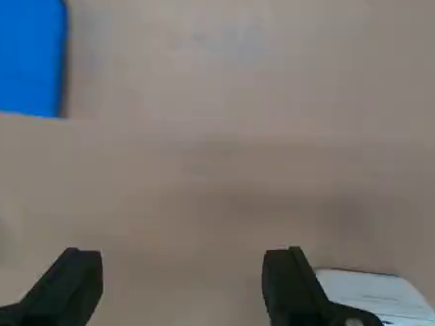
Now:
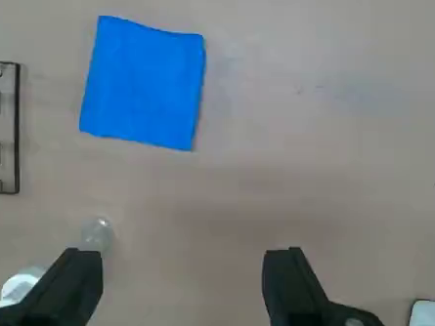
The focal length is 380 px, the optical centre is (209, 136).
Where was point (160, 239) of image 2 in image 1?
[43, 215]
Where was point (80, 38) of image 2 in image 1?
out of view
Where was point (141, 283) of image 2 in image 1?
[29, 262]
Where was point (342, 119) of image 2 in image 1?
[222, 72]
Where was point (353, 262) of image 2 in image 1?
[247, 230]
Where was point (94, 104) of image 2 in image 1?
out of view
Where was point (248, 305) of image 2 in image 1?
[141, 280]
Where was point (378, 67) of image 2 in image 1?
[258, 11]
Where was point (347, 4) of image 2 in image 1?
out of view
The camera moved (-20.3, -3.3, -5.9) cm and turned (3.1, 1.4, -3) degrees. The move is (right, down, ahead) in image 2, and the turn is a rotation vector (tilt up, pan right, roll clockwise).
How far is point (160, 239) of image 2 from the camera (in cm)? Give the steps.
Match in image 1: (43, 215)
Lens distortion: small
Without the rotation = (43, 215) rotated by (-3.1, -1.4, 3) degrees = (25, 228)
Disparity in x = 25 - 160 = -135 px
Pixels from centre = 25 - 209 = -184 px
Depth = (focal length * move right - pixels from centre * move ahead) / disparity = (380 * (-20.3) - (-184) * (-5.9)) / (-135) = (-7714 - 1085.6) / (-135) = -8799.6 / (-135) = 65.2 cm
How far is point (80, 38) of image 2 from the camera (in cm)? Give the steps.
Match in image 1: out of view, so can't triangulate
Depth ≈ 62.8 cm
